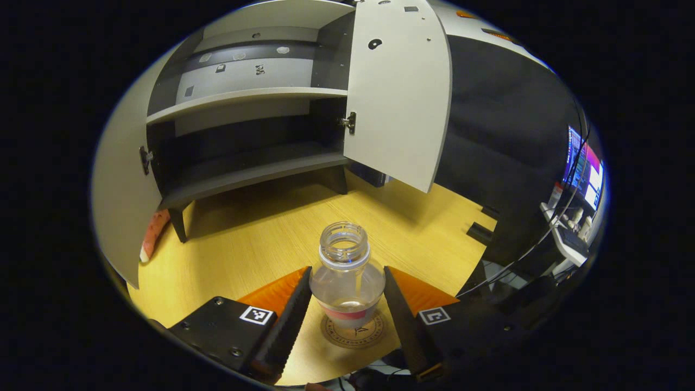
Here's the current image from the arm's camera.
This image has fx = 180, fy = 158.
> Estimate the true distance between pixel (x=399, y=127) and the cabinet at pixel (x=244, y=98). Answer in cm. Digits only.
30.1
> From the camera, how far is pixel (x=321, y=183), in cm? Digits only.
50.8
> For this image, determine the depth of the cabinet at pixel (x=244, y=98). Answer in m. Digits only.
0.239
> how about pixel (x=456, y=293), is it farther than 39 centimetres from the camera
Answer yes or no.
No.
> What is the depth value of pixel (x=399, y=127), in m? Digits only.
0.258
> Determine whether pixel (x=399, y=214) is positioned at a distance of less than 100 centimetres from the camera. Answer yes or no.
Yes.
